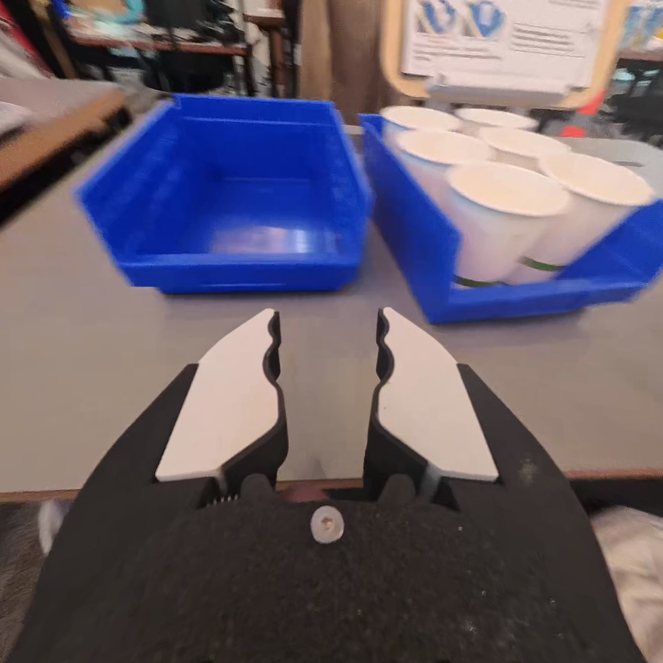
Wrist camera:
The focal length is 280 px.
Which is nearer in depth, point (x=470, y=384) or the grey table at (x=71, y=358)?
point (x=470, y=384)

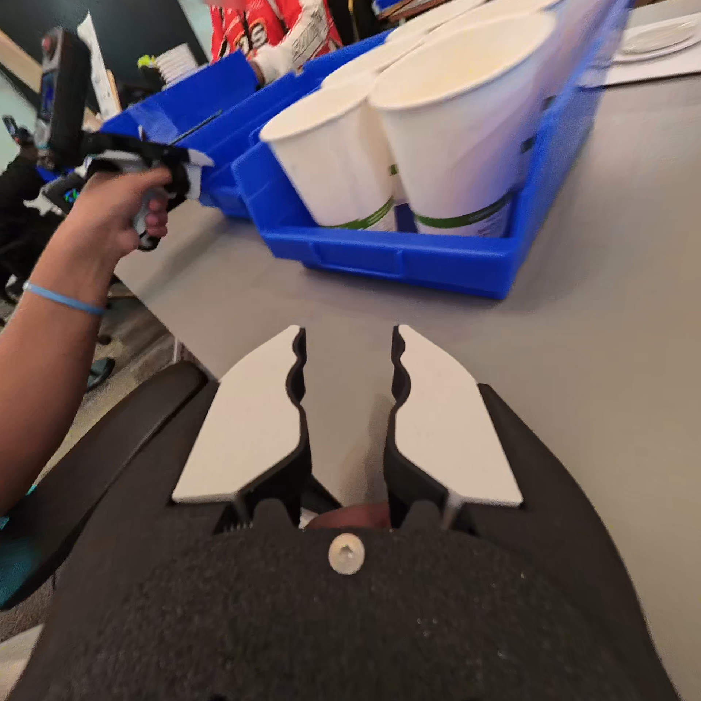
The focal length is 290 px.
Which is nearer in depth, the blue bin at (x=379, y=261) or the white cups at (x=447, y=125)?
the white cups

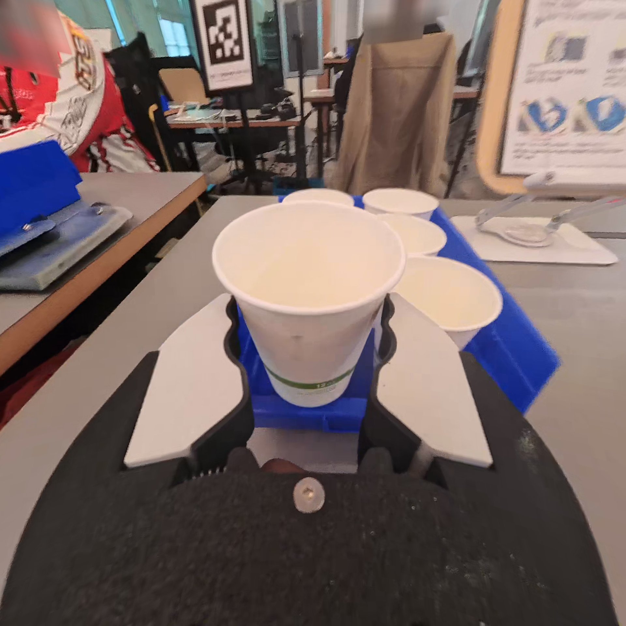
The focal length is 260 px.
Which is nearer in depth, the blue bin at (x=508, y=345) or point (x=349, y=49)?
the blue bin at (x=508, y=345)

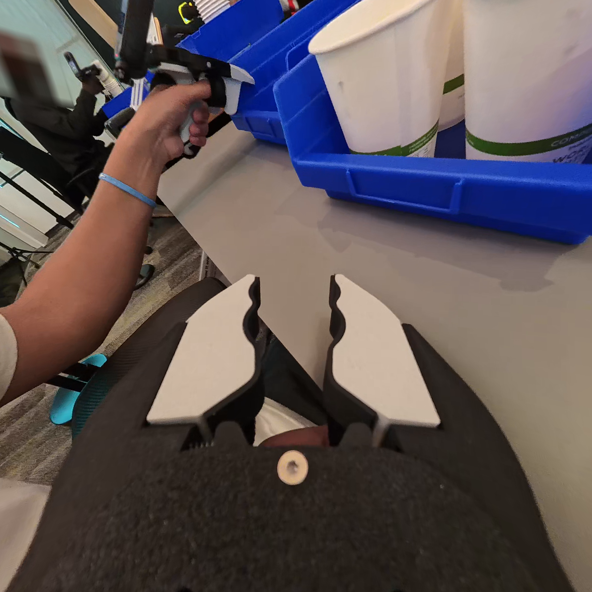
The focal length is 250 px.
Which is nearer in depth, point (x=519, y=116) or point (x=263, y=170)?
point (x=519, y=116)

